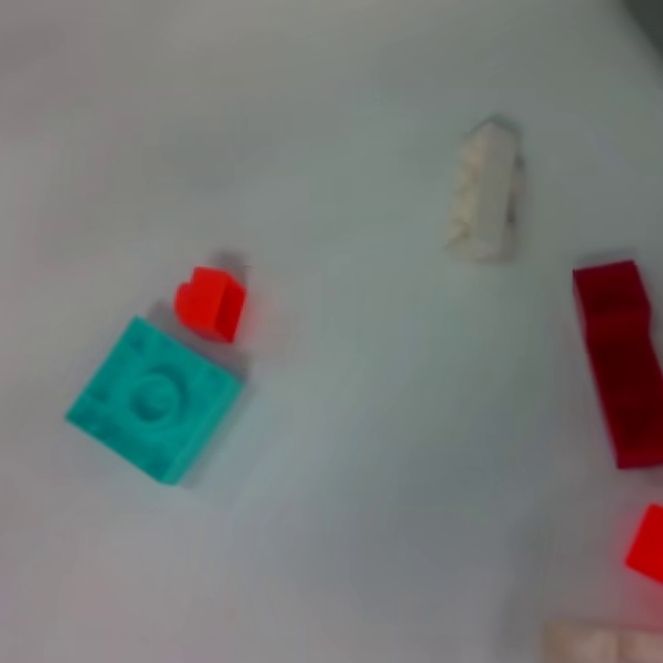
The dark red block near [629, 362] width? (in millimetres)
It's about 15 mm across.
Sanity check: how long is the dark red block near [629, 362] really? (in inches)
Roughly 2.0 in at its longest.
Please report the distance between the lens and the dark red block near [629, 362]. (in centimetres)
I'd say 20.2 cm.
